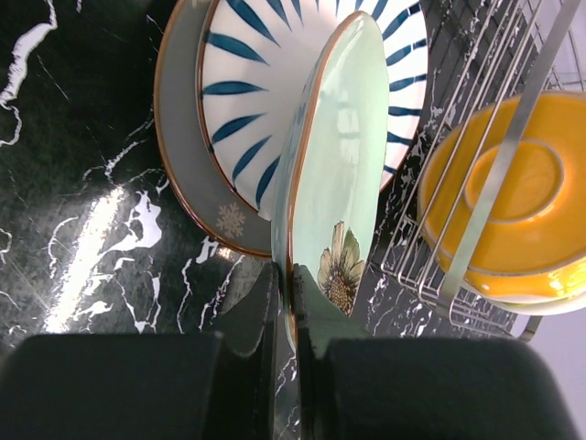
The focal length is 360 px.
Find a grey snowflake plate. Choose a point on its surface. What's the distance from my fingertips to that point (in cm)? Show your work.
Where the fingertips would meet: pixel (289, 269), depth ≈ 14.9 cm
Grey snowflake plate: pixel (204, 194), depth ≈ 22.7 cm
Forward = object depth - fingertip depth = 22.7 - 14.9 = 7.8 cm
Right of the fingertips ≈ -5.5 cm
Down from the fingertips ≈ -3.7 cm
Distance = √(forward² + right² + down²) = √(7.8² + (-5.5)² + (-3.7)²) = 10.2 cm
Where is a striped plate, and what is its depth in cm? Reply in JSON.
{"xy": [261, 46], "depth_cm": 22.0}
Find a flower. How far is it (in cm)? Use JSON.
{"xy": [346, 283], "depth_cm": 24.1}
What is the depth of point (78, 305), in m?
0.228
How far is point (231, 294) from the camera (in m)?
0.300
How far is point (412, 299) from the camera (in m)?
0.492
